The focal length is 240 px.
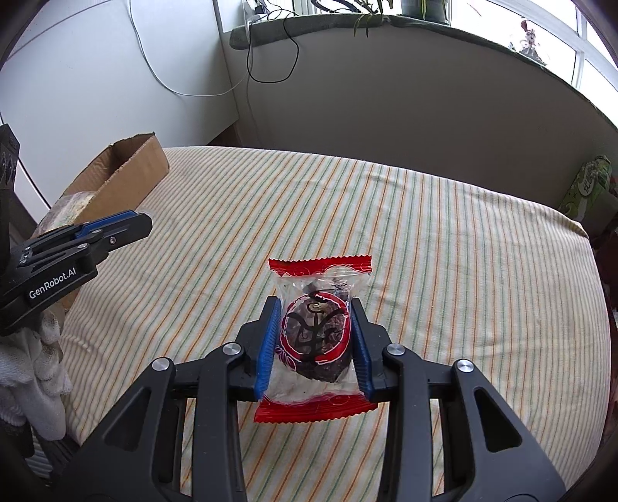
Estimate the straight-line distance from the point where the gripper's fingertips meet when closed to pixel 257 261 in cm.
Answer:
7.5

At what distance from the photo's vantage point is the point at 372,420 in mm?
107

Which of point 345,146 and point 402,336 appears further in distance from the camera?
point 345,146

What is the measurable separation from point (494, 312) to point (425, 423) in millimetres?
146

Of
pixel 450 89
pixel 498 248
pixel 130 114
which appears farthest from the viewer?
pixel 450 89

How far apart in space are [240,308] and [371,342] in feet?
0.360

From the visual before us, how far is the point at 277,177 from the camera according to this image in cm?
25.2

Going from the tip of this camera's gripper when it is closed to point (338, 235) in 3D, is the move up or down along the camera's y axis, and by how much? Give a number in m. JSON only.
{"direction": "up", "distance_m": 0.043}

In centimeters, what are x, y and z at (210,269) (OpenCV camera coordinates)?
(-8.3, 2.1, 18.6)

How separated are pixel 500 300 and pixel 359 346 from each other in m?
0.146

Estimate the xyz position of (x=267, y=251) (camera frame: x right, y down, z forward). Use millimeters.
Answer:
(-35, 7, 191)

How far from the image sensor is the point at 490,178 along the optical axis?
0.516 metres

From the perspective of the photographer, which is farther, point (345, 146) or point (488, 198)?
point (345, 146)

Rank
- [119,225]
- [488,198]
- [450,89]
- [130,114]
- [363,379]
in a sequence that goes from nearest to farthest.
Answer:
1. [363,379]
2. [119,225]
3. [488,198]
4. [130,114]
5. [450,89]

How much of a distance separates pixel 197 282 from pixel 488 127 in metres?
0.678

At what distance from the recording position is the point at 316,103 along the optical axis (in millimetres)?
569

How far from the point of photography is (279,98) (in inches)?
23.26

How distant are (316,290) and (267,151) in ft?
0.780

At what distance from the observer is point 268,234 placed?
203 mm

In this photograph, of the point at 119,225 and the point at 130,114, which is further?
the point at 130,114

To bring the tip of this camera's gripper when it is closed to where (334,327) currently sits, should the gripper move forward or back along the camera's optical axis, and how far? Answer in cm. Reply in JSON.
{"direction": "back", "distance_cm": 3.8}

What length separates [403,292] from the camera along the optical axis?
159mm

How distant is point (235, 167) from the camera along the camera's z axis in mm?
274

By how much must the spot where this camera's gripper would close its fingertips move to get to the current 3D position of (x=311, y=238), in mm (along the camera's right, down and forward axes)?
(0, -41, 67)

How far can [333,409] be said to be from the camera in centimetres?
8.3

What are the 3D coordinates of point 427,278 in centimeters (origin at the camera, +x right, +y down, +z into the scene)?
(8.9, 2.6, 16.3)

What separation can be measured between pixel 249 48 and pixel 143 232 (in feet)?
2.080
